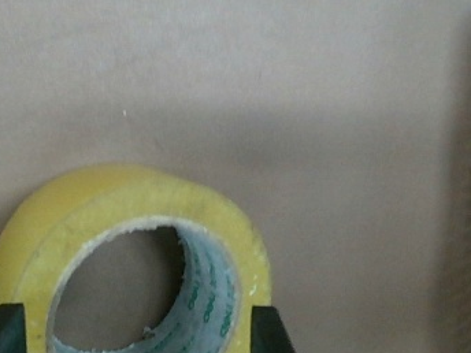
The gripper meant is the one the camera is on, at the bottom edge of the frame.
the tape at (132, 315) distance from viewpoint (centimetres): 25.1
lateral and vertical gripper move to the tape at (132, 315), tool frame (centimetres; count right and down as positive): (-0.8, 2.4)
